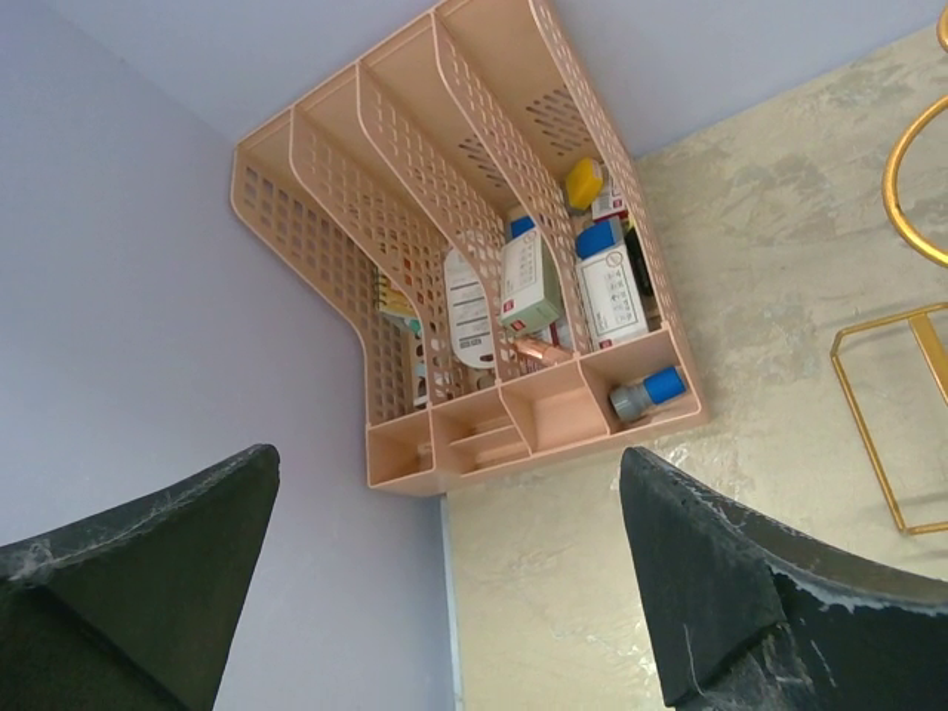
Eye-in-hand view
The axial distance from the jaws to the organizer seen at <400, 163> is 396 millimeters.
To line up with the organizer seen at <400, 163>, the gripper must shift left.
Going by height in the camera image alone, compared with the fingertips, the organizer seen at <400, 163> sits higher.
